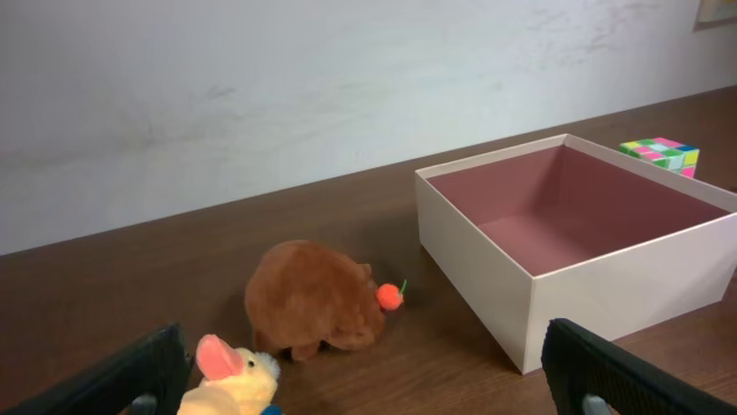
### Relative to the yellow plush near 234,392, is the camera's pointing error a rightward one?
Yes

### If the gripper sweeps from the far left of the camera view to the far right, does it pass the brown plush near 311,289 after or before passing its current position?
Before

